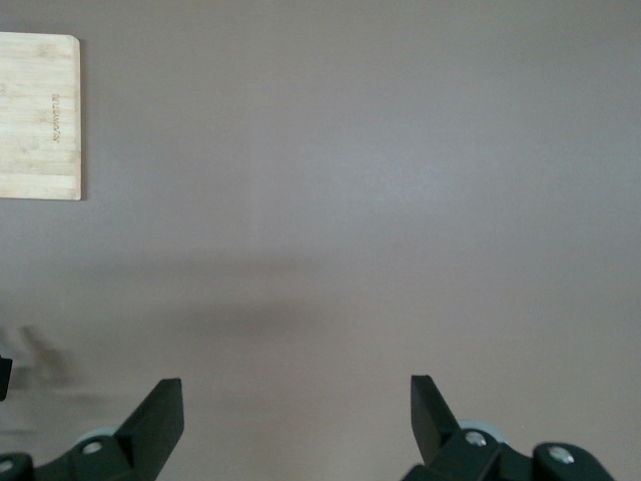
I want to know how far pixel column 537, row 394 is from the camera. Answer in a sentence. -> It's about 23.9 inches away.
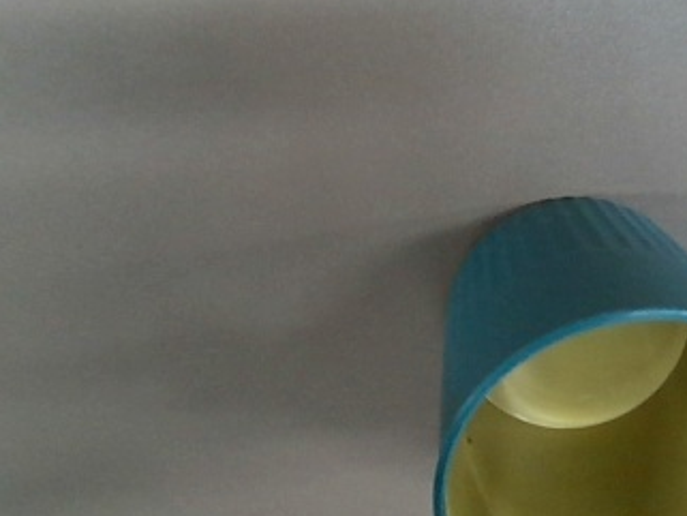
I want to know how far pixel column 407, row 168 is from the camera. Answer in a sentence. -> It's about 9.0 inches away.
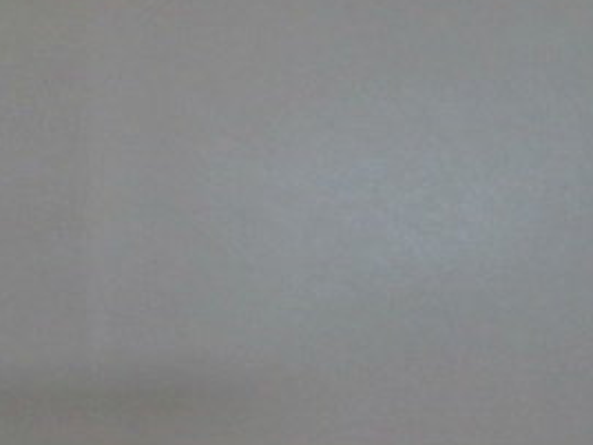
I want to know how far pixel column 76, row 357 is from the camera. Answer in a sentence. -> It's about 23.0 inches away.
